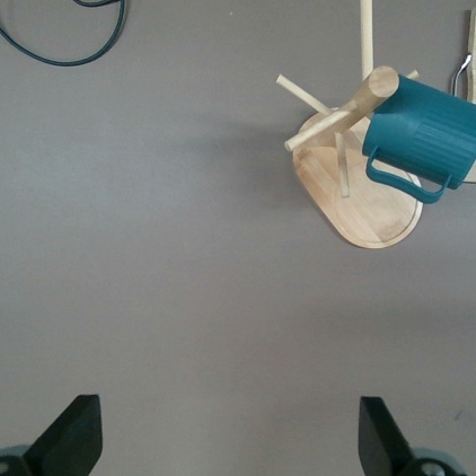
**Question:** How far ahead of the fingertips, along the gripper's axis, is the cup at pixel [429, 134], in inches?
**Answer:** 9.0 inches

**Question:** The cup at pixel [429, 134], left of the hand or right of it?
**Answer:** Right

**Question:** In the camera's picture, would you move the gripper up or down to point at the cup at pixel [429, 134]?
**Answer:** Up

